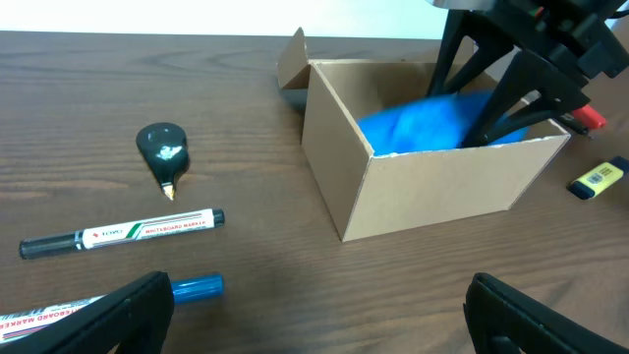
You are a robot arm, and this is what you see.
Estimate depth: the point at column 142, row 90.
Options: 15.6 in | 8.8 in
15.6 in
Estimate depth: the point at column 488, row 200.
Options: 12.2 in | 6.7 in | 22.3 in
12.2 in
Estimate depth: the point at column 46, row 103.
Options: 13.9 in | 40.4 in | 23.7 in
13.9 in
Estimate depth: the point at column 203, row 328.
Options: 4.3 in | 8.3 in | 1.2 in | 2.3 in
8.3 in
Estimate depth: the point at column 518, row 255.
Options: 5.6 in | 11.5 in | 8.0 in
11.5 in
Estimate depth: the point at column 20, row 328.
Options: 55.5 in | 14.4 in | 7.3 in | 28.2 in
7.3 in
